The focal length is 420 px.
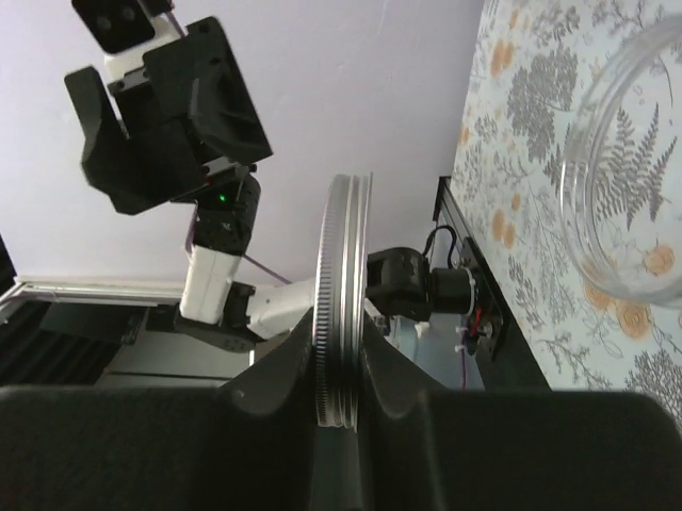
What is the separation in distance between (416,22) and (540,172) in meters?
0.399

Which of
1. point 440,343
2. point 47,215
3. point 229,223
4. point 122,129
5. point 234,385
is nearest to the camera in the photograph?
point 234,385

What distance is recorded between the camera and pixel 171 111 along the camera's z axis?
28.6 cm

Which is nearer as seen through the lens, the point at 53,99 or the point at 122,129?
the point at 122,129

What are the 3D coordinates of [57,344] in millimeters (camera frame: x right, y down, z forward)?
(-1894, 562, 2759)

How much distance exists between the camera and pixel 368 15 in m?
0.657

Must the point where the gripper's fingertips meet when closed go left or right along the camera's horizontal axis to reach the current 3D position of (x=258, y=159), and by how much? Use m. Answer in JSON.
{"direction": "left", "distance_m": 0.053}

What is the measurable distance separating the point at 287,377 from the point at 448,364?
655 millimetres

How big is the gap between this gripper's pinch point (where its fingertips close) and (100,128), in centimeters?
19.4

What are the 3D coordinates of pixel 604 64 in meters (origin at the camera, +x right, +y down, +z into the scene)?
(0.193, -0.143, 0.303)

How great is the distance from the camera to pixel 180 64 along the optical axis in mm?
287

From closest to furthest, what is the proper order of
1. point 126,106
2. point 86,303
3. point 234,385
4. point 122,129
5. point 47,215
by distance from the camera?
point 234,385 → point 122,129 → point 126,106 → point 47,215 → point 86,303

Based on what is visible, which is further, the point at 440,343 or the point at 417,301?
the point at 440,343

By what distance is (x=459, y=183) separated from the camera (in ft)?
2.249

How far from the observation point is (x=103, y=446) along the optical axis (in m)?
0.031

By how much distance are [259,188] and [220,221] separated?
73 millimetres

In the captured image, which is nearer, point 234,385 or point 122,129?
point 234,385

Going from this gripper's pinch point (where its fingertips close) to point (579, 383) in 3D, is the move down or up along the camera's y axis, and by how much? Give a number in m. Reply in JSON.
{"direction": "down", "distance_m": 0.075}

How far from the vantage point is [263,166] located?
0.794 metres

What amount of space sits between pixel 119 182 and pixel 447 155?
25.32 inches

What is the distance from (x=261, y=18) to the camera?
666mm

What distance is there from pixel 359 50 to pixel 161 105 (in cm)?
48.9

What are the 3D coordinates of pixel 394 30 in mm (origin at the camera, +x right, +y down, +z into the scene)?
(86, -369, 667)

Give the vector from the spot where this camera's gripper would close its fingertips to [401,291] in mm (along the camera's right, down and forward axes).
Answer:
(75, 19, 365)

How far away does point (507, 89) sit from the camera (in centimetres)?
49.1

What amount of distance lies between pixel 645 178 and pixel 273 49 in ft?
1.987

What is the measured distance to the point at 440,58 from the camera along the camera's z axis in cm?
68.5
